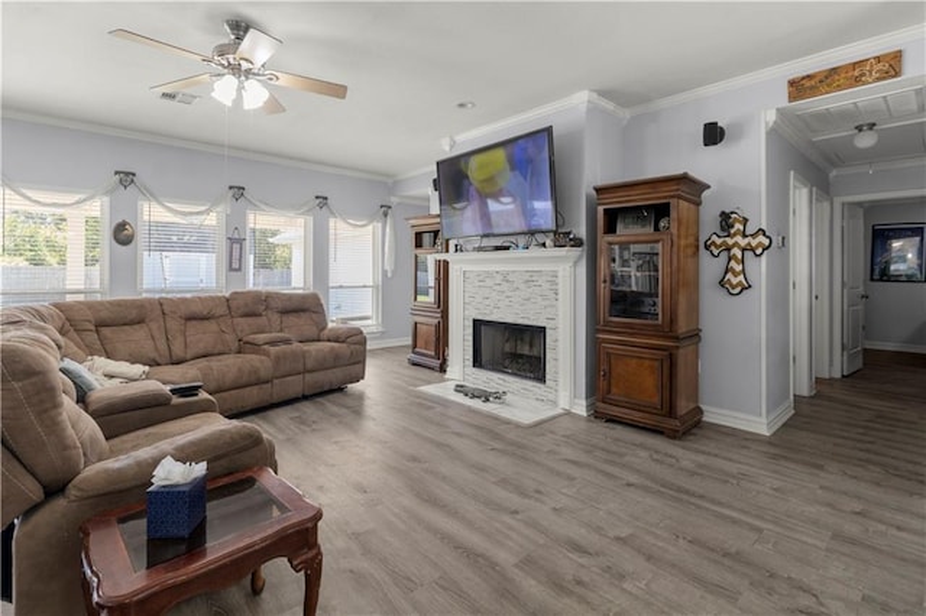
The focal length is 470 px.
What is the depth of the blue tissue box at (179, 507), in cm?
137.9
